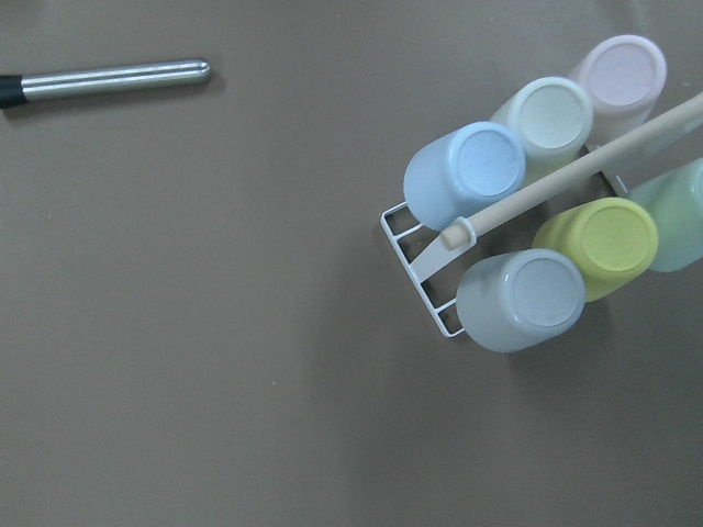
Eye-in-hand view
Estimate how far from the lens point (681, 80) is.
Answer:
21.6 in
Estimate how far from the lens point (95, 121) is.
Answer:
19.6 in
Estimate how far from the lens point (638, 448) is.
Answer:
18.4 in
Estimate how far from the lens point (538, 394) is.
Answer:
18.6 in
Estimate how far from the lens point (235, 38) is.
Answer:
20.6 in
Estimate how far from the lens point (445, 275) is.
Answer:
19.2 in
